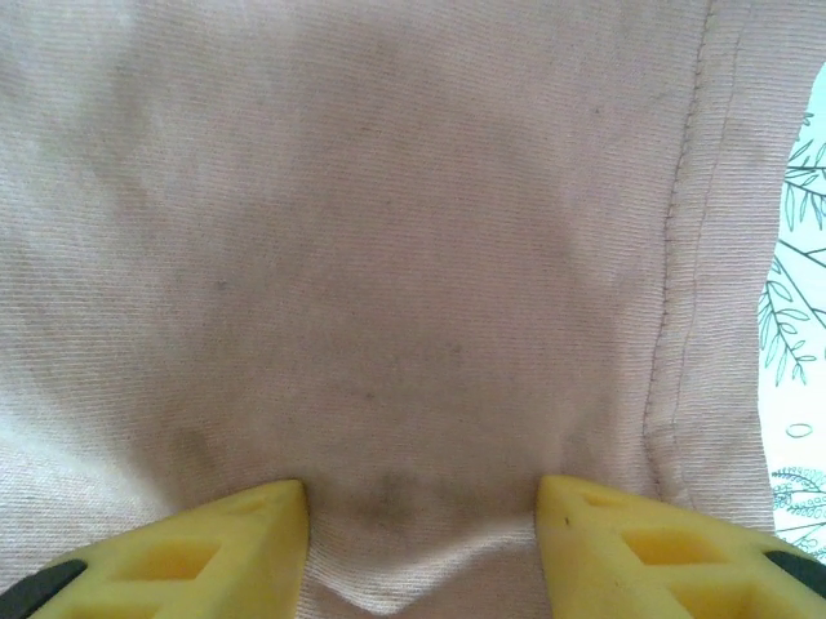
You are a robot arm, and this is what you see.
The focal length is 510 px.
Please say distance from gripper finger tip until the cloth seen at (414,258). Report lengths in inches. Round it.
2 in

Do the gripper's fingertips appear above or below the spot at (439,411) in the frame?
below

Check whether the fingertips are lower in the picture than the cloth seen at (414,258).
yes

